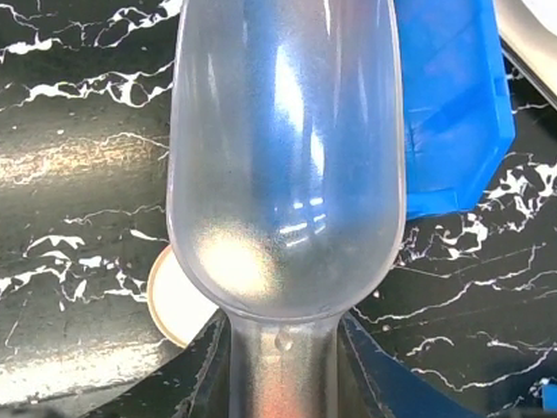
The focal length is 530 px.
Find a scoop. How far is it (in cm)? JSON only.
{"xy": [287, 179], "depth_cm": 12.8}
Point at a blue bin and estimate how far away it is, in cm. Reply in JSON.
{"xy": [454, 83], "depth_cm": 35.2}
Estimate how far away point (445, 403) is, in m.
0.08
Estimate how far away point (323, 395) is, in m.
0.13
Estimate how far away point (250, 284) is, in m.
0.13
